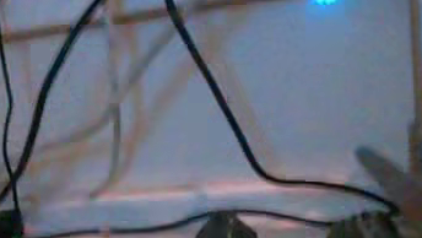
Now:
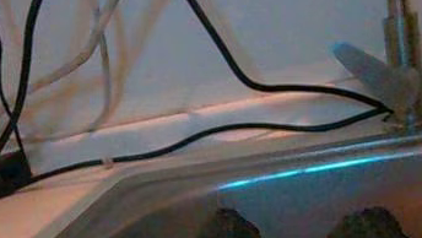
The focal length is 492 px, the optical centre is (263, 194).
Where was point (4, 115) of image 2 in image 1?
[4, 173]
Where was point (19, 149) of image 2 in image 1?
[14, 208]
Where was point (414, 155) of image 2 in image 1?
out of view
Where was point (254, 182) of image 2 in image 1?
out of view
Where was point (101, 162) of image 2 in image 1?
[99, 231]
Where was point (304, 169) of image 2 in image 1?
out of view
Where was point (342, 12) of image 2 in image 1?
[366, 111]
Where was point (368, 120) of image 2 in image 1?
hidden
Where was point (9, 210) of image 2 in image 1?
out of view
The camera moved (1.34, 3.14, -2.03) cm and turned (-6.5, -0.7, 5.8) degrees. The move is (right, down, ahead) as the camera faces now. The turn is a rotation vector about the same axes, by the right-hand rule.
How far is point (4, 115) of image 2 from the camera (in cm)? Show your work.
Match in image 1: (4, 173)
Lens distortion: small
With the camera's turn undone = (4, 173) rotated by (6.5, 0.7, -5.8) degrees = (6, 143)
Shift in y = 143 - 115 = 28 px
Pixels from centre = 143 - 194 = -51 px
Depth = (focal length × move down - pixels from centre × move ahead) / shift = (492 × 3.14 - (-51) × (-2.03)) / 28 = (1544.88 - 103.53) / 28 = 1441.35 / 28 = 51.5 cm
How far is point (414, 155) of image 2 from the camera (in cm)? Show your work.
Match in image 1: out of view, so can't triangulate
Estimated depth ≈ 36.5 cm
